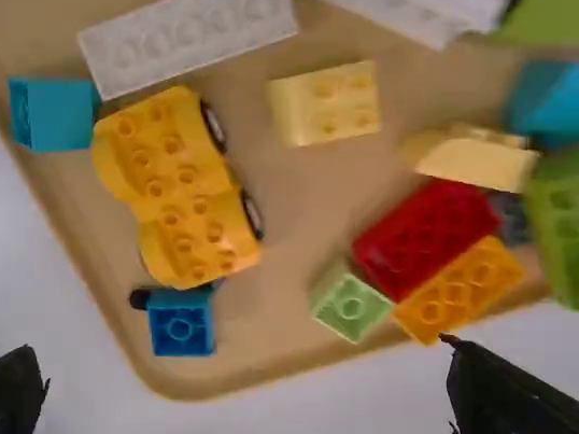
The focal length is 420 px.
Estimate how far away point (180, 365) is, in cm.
26.2
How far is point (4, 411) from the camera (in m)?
0.081
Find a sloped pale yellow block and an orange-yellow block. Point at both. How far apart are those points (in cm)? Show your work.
Sloped pale yellow block: at (472, 161), depth: about 18.2 cm
Orange-yellow block: at (460, 290), depth: about 21.3 cm
Offset across the image: about 6.3 cm
Depth offset = 21.3 - 18.2 = 3.1 cm
Straight-line distance = sqrt(offset across the image^2 + depth offset^2) = sqrt(6.3^2 + 3.1^2) = 7.0 cm
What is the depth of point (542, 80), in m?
0.183
